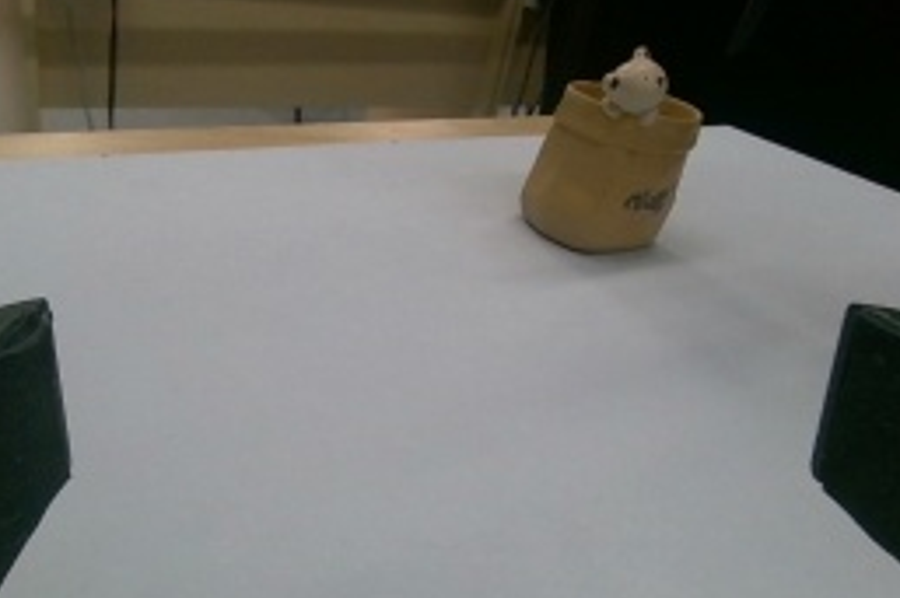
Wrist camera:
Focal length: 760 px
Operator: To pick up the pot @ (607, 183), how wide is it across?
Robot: 3.0 inches
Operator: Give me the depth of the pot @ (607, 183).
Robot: 15.5 inches
